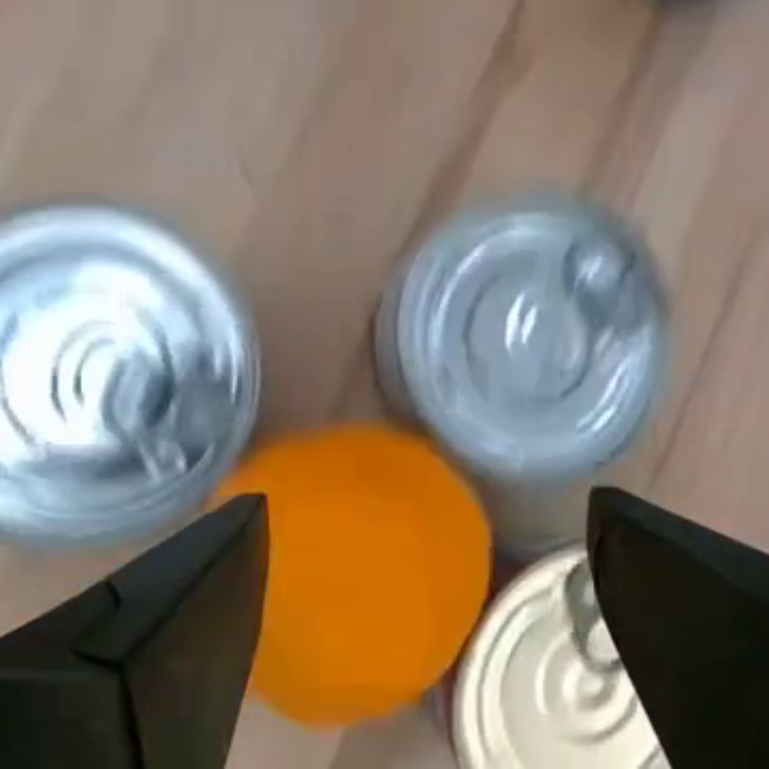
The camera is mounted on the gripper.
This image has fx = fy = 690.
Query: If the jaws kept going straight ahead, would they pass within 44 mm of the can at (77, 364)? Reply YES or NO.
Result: NO
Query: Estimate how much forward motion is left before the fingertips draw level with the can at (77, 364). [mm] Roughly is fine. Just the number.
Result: 60
